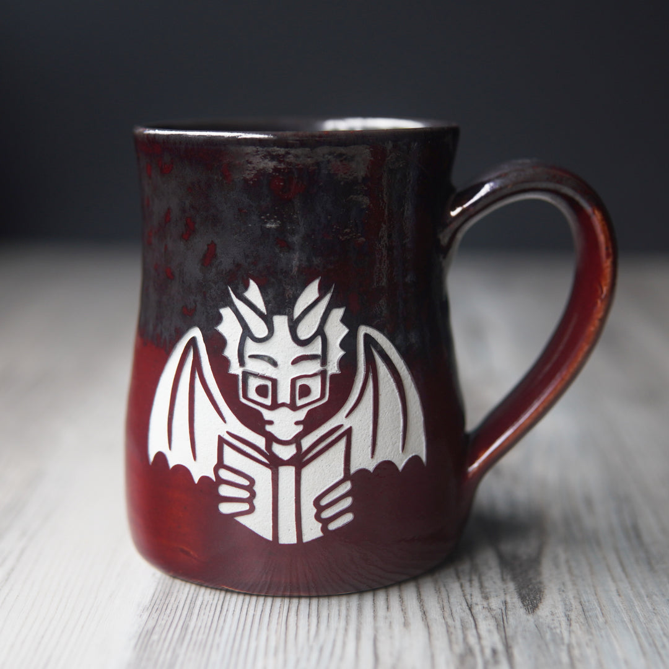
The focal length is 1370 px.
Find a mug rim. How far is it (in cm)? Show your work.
Location: (289, 127)
Opposite edges: (134, 130), (454, 124)
Apparent span = √((454 - 134)² + (130 - 124)²) = 320 px
Real span ≈ 9.1 cm
Depth = focal length · real span / apparent span = 1370 · 9.1 / 320 = 39.0 cm
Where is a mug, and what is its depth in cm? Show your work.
Location: (320, 349)
Opposite edges: (240, 590), (401, 122)
Apparent span = √((401 - 240)² + (590 - 122)²) = 495 px
Real span ≈ 12.4 cm
Depth = focal length · real span / apparent span = 1370 · 12.4 / 495 = 34.3 cm
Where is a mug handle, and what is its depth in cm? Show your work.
Location: (576, 310)
Opposite edges: (474, 484), (549, 165)
Apparent span = √((549 - 474)² + (484 - 165)²) = 328 px
Real span ≈ 8.5 cm
Depth = focal length · real span / apparent span = 1370 · 8.5 / 328 = 35.5 cm
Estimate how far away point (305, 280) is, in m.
0.335
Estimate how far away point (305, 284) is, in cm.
33.6
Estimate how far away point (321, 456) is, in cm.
34.1
